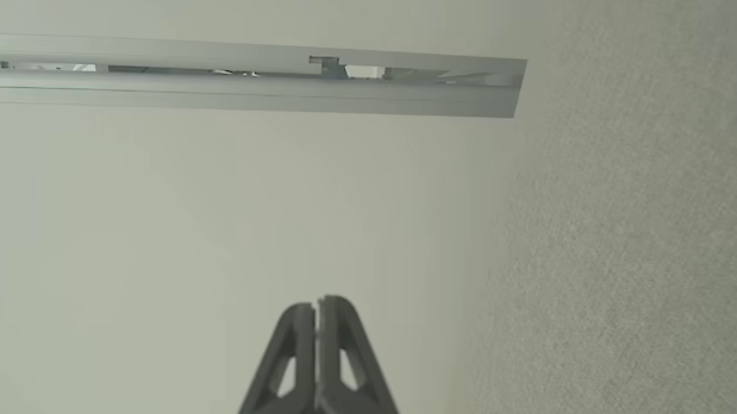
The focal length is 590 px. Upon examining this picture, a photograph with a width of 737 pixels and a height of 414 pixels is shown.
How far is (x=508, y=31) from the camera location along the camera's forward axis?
2.258ft

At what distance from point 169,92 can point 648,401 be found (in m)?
0.587

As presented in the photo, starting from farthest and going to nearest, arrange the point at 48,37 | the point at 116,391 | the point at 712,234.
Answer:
the point at 116,391 → the point at 48,37 → the point at 712,234

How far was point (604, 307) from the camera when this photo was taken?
0.312 metres

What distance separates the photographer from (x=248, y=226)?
763 mm

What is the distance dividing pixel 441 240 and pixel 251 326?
295 mm

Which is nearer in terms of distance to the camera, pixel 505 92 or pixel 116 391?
pixel 505 92

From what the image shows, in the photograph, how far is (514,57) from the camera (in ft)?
2.298

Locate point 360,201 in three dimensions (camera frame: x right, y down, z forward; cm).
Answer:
(-1.2, -0.6, 76.1)

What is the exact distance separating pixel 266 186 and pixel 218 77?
0.144m

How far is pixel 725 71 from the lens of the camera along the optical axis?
0.241 metres

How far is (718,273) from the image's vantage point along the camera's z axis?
0.230 metres

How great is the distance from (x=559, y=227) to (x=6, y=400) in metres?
0.875

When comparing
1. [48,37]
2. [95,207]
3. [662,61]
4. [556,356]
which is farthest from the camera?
[95,207]

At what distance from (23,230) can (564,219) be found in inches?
26.66

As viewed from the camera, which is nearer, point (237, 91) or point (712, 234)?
point (712, 234)

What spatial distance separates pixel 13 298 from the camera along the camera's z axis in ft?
2.537

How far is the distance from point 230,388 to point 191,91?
17.95 inches

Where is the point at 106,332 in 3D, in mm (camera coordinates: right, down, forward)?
(-381, 181, 812)

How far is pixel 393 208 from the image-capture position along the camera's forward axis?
76.8 centimetres

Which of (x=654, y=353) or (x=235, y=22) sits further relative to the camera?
(x=235, y=22)

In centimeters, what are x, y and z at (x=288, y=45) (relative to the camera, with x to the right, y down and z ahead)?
(-9.1, -18.0, 67.6)

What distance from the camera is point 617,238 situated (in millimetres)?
309
